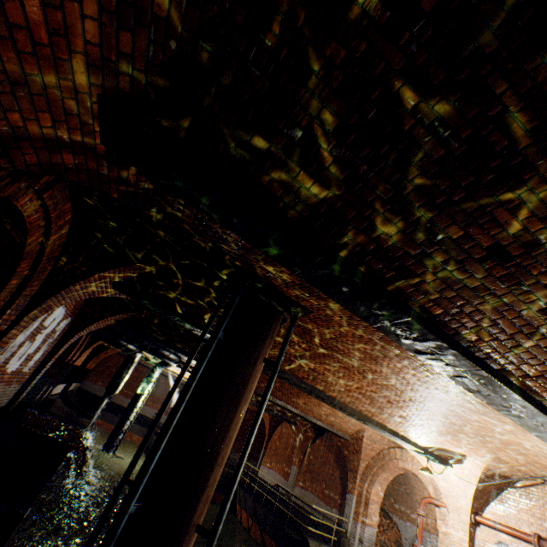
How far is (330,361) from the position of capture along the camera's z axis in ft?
21.4

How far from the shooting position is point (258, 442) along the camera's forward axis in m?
20.9

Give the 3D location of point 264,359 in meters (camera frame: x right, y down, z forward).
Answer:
(-0.14, 1.38, 4.38)

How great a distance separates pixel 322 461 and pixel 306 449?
5.92 ft

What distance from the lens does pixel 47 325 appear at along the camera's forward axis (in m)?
7.52

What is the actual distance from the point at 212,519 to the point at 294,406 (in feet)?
33.8

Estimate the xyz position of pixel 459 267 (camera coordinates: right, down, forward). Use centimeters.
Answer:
(174, -6, 256)

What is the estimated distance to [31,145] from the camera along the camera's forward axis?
7.70 feet

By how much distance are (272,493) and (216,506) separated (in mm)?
3452

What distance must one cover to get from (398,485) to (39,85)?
858 inches

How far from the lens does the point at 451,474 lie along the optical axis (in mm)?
9414

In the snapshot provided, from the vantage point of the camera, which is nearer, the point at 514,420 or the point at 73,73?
the point at 73,73

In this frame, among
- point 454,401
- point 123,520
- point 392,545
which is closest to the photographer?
point 123,520

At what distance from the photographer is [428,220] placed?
232 cm

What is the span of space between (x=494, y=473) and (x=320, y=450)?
9.66m

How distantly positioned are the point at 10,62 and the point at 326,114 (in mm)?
2083

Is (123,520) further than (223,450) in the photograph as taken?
No

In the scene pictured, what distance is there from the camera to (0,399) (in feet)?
25.1

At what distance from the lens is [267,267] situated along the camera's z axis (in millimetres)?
3826

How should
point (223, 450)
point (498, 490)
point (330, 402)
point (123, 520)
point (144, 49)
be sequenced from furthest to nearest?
point (498, 490), point (330, 402), point (223, 450), point (123, 520), point (144, 49)

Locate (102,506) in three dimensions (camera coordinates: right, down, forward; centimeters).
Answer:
(-1181, 1605, 1884)

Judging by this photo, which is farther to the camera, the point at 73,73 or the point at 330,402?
the point at 330,402

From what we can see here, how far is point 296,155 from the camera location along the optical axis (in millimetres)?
2217
